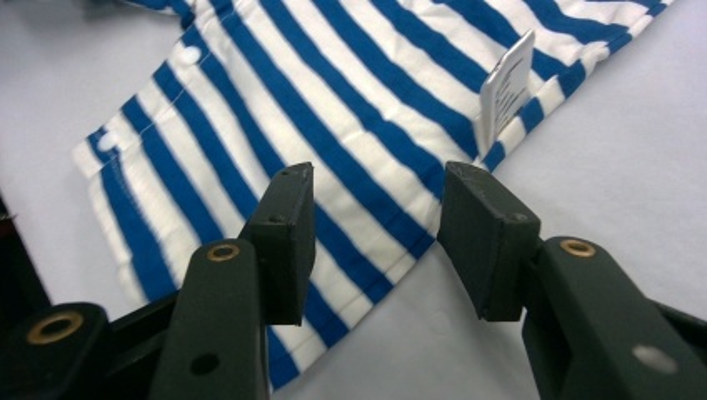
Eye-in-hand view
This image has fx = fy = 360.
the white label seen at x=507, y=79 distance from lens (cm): 10.7
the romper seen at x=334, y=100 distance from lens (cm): 13.7
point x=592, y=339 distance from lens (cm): 5.2
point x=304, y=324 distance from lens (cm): 11.2
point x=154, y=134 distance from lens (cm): 14.9
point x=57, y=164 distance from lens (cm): 15.5
